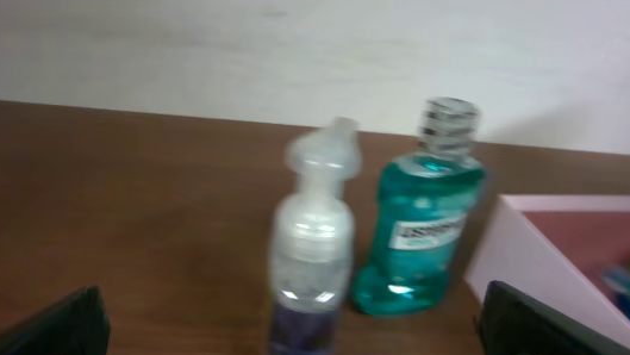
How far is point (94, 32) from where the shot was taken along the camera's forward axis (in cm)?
55.0

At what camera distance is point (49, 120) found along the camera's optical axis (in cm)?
55.7

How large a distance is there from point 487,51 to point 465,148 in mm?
395

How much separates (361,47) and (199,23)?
239 mm

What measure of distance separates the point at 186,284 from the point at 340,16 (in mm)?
415

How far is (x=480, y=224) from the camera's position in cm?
44.4

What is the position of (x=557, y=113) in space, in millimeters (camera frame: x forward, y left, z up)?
(624, -385, 102)

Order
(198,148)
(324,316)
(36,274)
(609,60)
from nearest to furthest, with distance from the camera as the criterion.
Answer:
(324,316) → (36,274) → (198,148) → (609,60)

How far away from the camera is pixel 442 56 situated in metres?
0.58

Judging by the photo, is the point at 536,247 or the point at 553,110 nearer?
the point at 536,247

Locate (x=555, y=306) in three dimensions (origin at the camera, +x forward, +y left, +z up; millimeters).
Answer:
(251, -152, -82)

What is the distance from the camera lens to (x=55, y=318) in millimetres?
75

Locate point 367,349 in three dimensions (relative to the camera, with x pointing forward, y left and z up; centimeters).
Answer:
(28.9, -3.8, -12.7)

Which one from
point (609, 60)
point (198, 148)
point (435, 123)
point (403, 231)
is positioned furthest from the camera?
point (609, 60)

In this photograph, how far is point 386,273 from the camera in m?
0.29

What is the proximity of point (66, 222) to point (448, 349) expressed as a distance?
36.5 cm

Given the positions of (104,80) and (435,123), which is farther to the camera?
(104,80)

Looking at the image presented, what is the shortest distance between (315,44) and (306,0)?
2.43 inches

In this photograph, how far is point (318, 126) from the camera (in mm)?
632

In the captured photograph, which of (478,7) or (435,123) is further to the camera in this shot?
(478,7)

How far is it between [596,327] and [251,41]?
508 mm

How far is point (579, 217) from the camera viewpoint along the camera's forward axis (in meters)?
0.33

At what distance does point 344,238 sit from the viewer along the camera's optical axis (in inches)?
7.92
